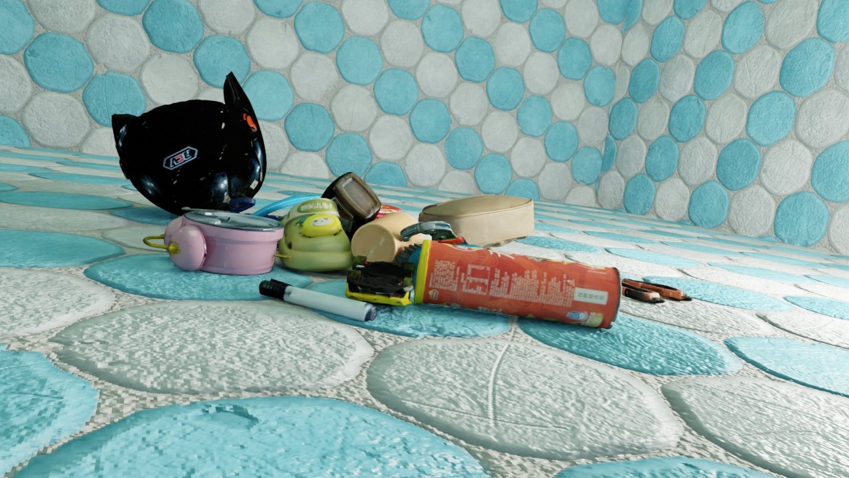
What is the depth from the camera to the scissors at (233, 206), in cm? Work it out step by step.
Edge pixels: (182, 208), (279, 217)
Real span parallel to the image plane ≈ 15.8 cm
Apparent span = √((279 − 182)² + (217 − 208)²) = 97 px
Focal length ≈ 610 px
Distance = focal length × real span / apparent span = 610 × 15.8 / 97 = 99.4 cm
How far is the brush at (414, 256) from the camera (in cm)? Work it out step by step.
Edge pixels: (411, 283), (480, 247)
Real span parallel to the image plane ≈ 9.8 cm
Apparent span = √((480 − 411)² + (283 − 247)²) = 78 px
Distance = focal length × real span / apparent span = 610 × 9.8 / 78 = 76.6 cm
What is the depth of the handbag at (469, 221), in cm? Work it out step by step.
Edge pixels: (419, 220), (534, 220)
Real span parallel to the image plane ≈ 20.8 cm
Apparent span = 534 − 419 = 115 px
Distance = focal length × real span / apparent span = 610 × 20.8 / 115 = 110.3 cm
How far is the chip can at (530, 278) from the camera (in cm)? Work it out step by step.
Edge pixels: (416, 270), (619, 299)
Real span parallel to the image plane ≈ 22.4 cm
Apparent span = √((619 − 416)² + (299 − 270)²) = 205 px
Distance = focal length × real span / apparent span = 610 × 22.4 / 205 = 66.7 cm
